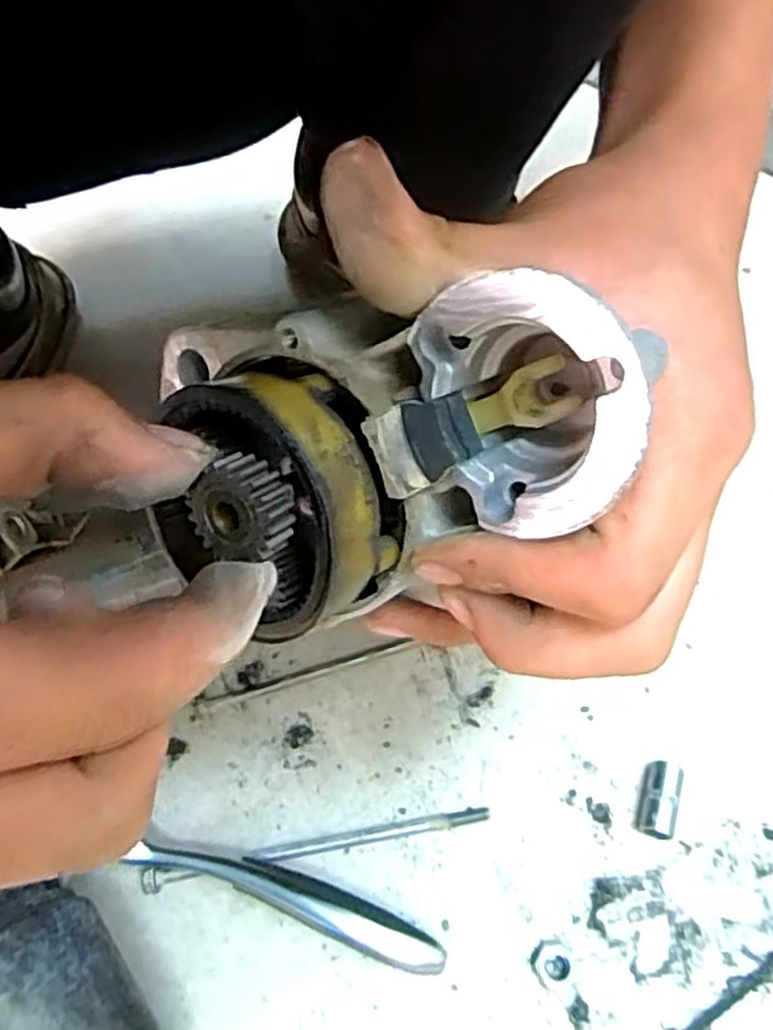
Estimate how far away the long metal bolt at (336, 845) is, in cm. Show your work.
Edge pixels: (141, 883), (490, 812)
Physical size ≈ 12.9 cm
Size in the image = √((490 − 141)² + (883 − 812)²) = 356 px
Focal length ≈ 770 px
Depth = focal length × physical size ÷ size in the image = 770 × 12.9 ÷ 356 = 27.9 cm
